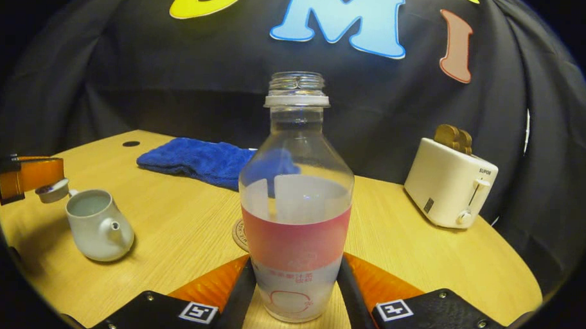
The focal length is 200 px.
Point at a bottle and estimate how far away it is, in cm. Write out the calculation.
Pixel: (297, 174)
Opposite edges: (240, 197), (351, 197)
Size in pixels = 351 - 240 = 111 px
Real size ≈ 5.4 cm
Depth = focal length · real size / size in pixels = 200 · 5.4 / 111 = 9.7 cm
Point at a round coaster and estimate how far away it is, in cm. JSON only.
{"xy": [239, 238], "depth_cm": 23.2}
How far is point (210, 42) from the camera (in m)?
0.45
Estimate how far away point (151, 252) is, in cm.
17.0
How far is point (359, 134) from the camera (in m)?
0.51
